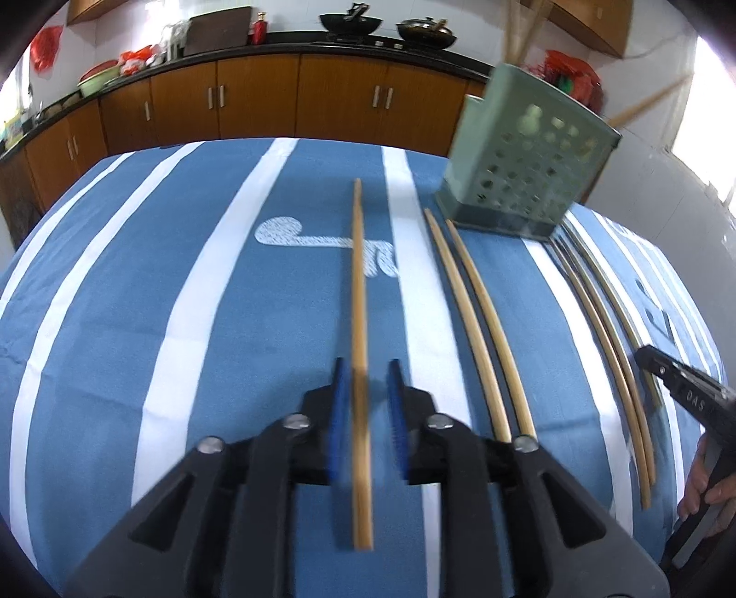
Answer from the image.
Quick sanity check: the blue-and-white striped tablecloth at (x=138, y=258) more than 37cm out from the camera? no
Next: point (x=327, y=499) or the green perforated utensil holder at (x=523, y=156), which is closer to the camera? The nearer one is point (x=327, y=499).
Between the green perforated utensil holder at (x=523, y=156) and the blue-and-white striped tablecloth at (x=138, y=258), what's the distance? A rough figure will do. About 30cm apart.
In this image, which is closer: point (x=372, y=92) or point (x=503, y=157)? Point (x=503, y=157) sits closer.
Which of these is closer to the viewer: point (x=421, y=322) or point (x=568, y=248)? Point (x=421, y=322), it seems.
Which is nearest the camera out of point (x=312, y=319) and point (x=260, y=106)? I'd say point (x=312, y=319).
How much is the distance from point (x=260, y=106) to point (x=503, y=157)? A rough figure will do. Close to 126cm.
